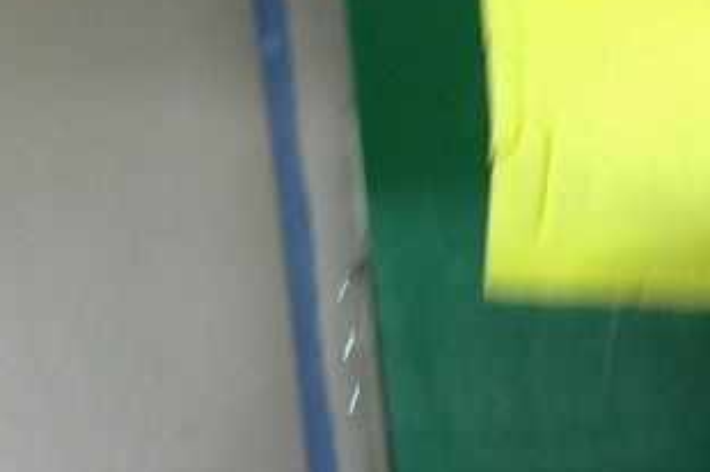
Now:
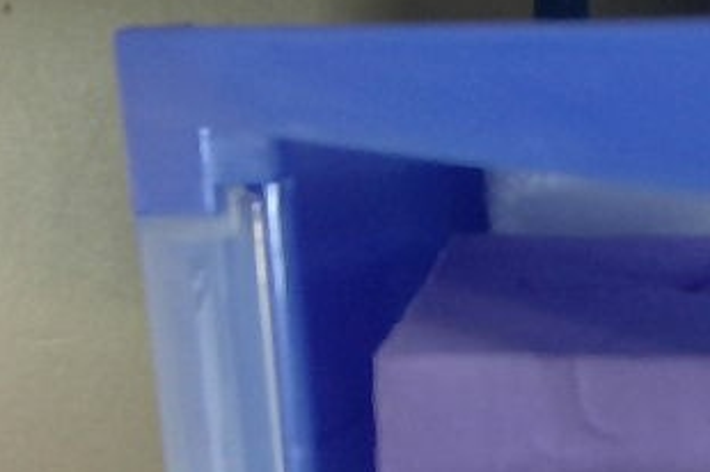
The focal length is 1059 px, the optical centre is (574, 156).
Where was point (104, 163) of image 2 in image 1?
out of view
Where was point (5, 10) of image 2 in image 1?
out of view
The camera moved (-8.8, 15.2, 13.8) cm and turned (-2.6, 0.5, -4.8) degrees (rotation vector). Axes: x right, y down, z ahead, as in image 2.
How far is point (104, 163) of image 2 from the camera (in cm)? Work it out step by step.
In image 1: out of view, so can't triangulate
Depth by eye: about 21.0 cm
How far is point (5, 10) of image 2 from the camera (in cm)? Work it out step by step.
In image 1: out of view, so can't triangulate
Depth by eye: about 20.7 cm
